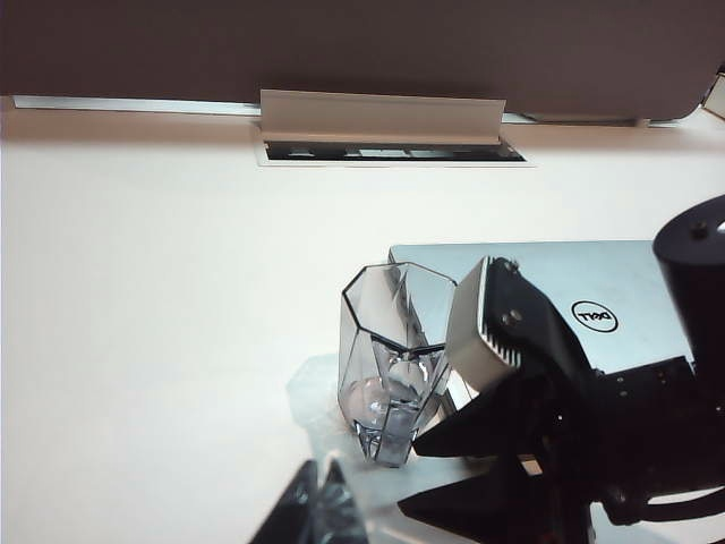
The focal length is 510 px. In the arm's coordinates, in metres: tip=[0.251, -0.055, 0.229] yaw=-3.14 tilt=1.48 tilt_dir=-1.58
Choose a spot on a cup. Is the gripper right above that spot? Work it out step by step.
Cup: at (391, 363)
Where the gripper would land: below the image
Offset right in the image ≈ 0.030 m
Offset up in the image ≈ 0.147 m
Image right, in the arm's axes = (cos(yaw), sin(yaw)) = (cos(-3.14), sin(-3.14)) = (-1.000, -0.002)
Image up, in the arm's axes = (-sin(yaw), cos(yaw)) = (0.002, -1.000)
Move = offset right × image right + offset up × image up = 0.030 × (-1.000, -0.002) + 0.147 × (0.002, -1.000) = (-0.030, -0.147) m
New position = tip + move = (0.251, -0.055) + (-0.030, -0.147) = (0.221, -0.202) m
Distance to move = √((-0.030)² + (-0.147)²) = 0.150 m
Lined up (within 0.02 m)? 0.150 ≥ 0.02, so no
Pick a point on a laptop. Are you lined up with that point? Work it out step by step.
Laptop: at (589, 307)
Where the gripper would land: below the image
Offset right in the image ≈ 0.220 m
Offset up in the image ≈ 0.310 m
Image right, in the arm's axes = (cos(yaw), sin(yaw)) = (cos(-3.14), sin(-3.14)) = (-1.000, -0.002)
Image up, in the arm's axes = (-sin(yaw), cos(yaw)) = (0.002, -1.000)
Move = offset right × image right + offset up × image up = 0.220 × (-1.000, -0.002) + 0.310 × (0.002, -1.000) = (-0.219, -0.310) m
New position = tip + move = (0.251, -0.055) + (-0.219, -0.310) = (0.032, -0.365) m
Distance to move = √((-0.219)² + (-0.310)²) = 0.380 m
Lined up (within 0.02 m)? 0.380 ≥ 0.02, so no
